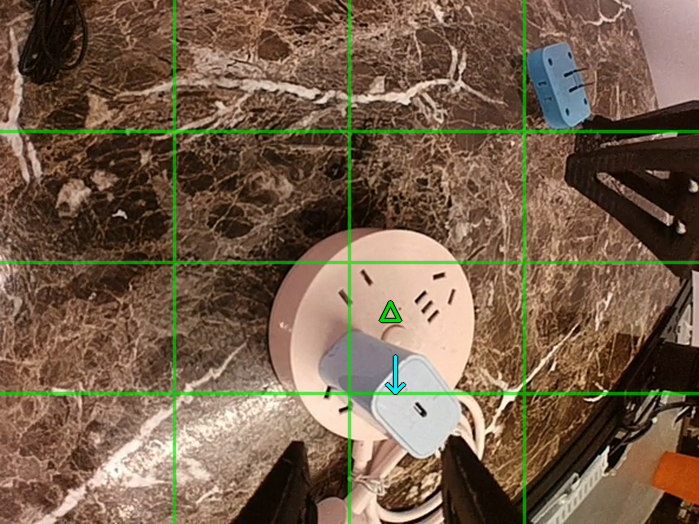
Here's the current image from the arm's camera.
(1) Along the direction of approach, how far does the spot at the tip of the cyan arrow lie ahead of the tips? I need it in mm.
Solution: 35 mm ahead.
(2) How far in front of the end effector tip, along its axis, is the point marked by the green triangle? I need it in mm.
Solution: Something like 87 mm.
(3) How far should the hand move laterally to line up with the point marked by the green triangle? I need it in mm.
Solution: Maybe 7 mm right.
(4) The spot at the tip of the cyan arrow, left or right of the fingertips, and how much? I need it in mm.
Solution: From here, 7 mm right.
